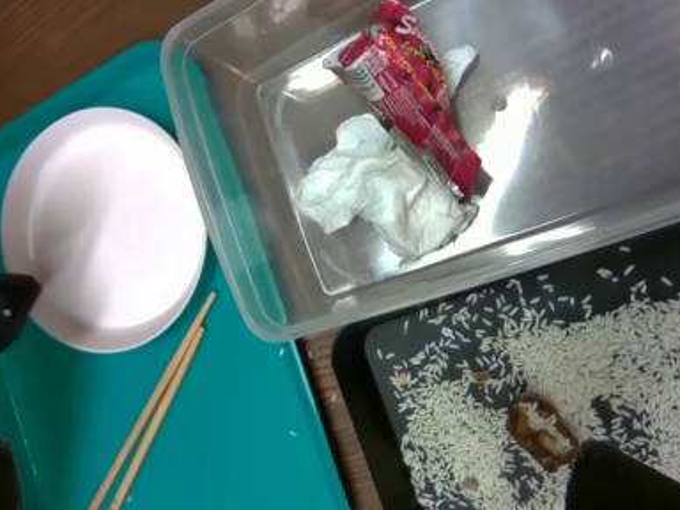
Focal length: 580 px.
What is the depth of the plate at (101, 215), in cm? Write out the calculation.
Actual span ≈ 19.5 cm
Opposite edges: (63, 118), (137, 345)
Span in the image = √((137 - 63)² + (345 - 118)²) = 239 px
Distance = focal length · actual span / span in the image = 580 · 19.5 / 239 = 47.3 cm
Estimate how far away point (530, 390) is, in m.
0.348
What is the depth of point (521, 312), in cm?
34.9
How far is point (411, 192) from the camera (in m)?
0.334
